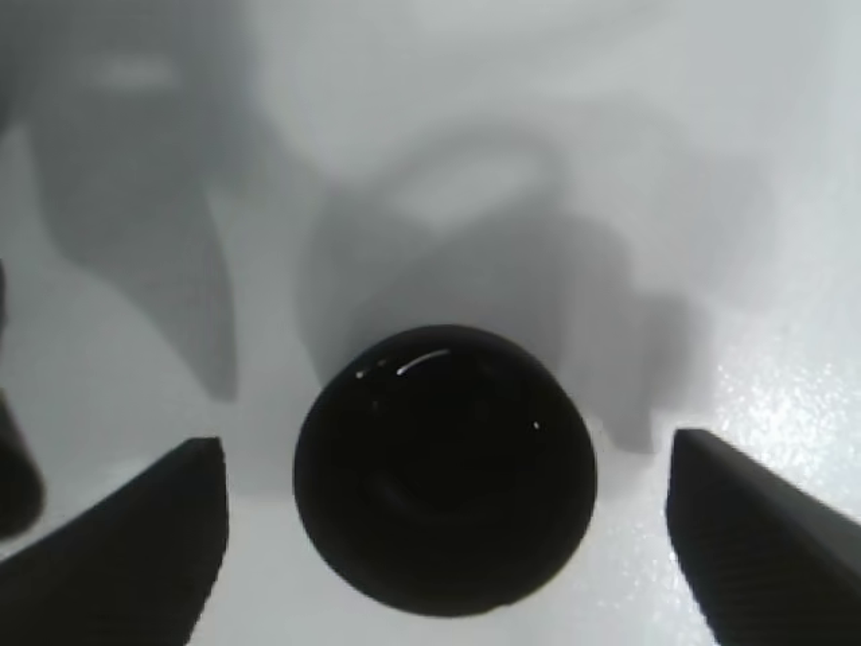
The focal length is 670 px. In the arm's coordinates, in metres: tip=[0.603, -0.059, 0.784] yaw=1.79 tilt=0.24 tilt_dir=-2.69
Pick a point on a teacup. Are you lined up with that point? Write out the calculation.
Teacup: at (444, 464)
Spot straight below the gripper: (436, 415)
Offset right in the picture ≈ 0.002 m
Offset up in the picture ≈ -0.013 m
Picture right, in the arm's axes = (cos(yaw), sin(yaw)) = (cos(1.79), sin(1.79)) = (-0.217, 0.976)
Picture up, in the arm's axes = (-sin(yaw), cos(yaw)) = (-0.976, -0.217)
Move = offset right × picture right + offset up × picture up = 0.002 × (-0.217, 0.976) + (-0.013) × (-0.976, -0.217) = (0.012, 0.005) m
New position = tip + move = (0.603, -0.059) + (0.012, 0.005) = (0.615, -0.054) m
Length of the move = √(0.012² + 0.005²) = 0.013 m
Lined up (within 0.02 m)? 0.013 < 0.02, so yes
